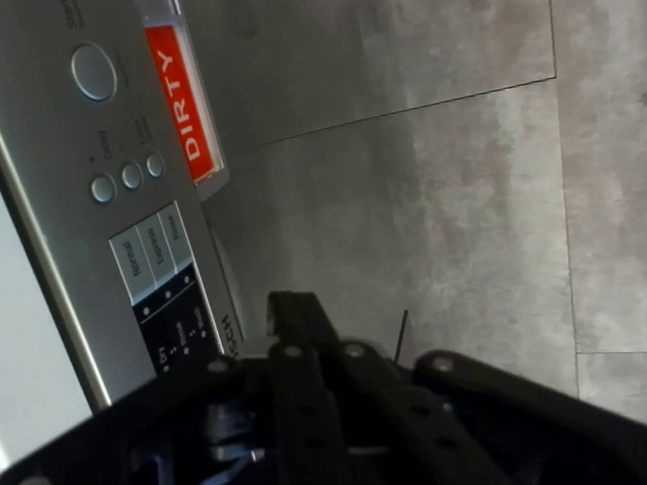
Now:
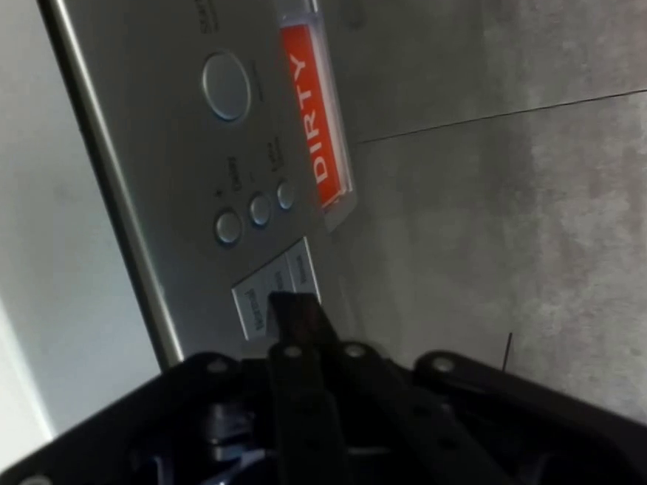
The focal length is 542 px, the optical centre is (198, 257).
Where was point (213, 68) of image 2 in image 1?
[80, 57]
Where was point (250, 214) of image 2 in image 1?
[122, 179]
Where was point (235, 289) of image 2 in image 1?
[111, 240]
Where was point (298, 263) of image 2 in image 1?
[169, 222]
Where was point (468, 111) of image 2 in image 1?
[357, 112]
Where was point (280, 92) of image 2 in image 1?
[145, 79]
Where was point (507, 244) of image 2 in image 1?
[399, 231]
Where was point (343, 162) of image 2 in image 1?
[214, 144]
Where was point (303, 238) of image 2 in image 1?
[173, 202]
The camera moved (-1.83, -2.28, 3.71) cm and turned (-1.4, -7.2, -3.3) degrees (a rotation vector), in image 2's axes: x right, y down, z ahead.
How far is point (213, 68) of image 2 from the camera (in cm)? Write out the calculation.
Match in image 1: (80, 57)
Lens distortion: small
Without the rotation = (80, 57) rotated by (1.4, 7.2, 3.3) degrees = (161, 41)
Disparity in x = 161 − 213 = -52 px
Pixels from centre = 161 − 198 = -37 px
Depth = (focal length × move right − pixels from centre × move ahead) / disparity = (542 × (-1.83) − (-37) × 3.71) / (-52) = (-991.86 − (-137.27)) / (-52) = -854.59 / (-52) = 16.4 cm
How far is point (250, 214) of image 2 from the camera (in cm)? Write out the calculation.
Match in image 1: (122, 179)
Lens distortion: small
Without the rotation = (122, 179) rotated by (1.4, 7.2, 3.3) degrees = (195, 164)
Disparity in x = 195 − 250 = -55 px
Pixels from centre = 195 − 198 = -3 px
Depth = (focal length × move right − pixels from centre × move ahead) / disparity = (542 × (-1.83) − (-3) × 3.71) / (-55) = (-991.86 − (-11.13)) / (-55) = -980.73 / (-55) = 17.8 cm
